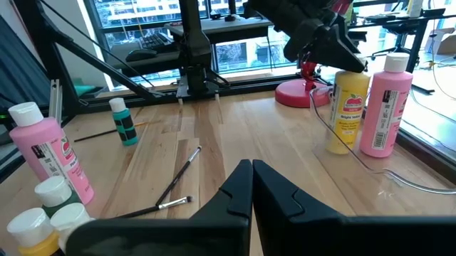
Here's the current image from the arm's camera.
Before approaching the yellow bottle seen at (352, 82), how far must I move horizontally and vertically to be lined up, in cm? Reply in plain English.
16.5cm to the right and 0.1cm up in the gripper's own frame.
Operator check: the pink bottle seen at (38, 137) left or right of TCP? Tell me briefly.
Confirmed: left.
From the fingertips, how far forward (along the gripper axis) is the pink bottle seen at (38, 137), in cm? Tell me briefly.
Roughly 16.5cm.
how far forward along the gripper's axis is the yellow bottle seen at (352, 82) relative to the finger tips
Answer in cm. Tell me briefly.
24.5cm from the fingertips.
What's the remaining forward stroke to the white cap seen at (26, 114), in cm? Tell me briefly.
Still 16.9cm.
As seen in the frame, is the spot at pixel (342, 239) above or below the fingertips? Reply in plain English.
The spot at pixel (342, 239) appears below the fingertips in the frame.
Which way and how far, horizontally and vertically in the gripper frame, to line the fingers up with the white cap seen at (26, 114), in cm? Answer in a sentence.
Aligning the claw with the white cap seen at (26, 114) in the gripper's frame takes 26.1cm to the left and 2.5cm down.
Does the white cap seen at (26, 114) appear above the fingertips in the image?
Yes.
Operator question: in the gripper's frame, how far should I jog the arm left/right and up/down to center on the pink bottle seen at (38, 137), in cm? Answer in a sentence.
To line the gripper up with the pink bottle seen at (38, 137) in its own frame, it should move 25.1cm to the left and 5.4cm down.
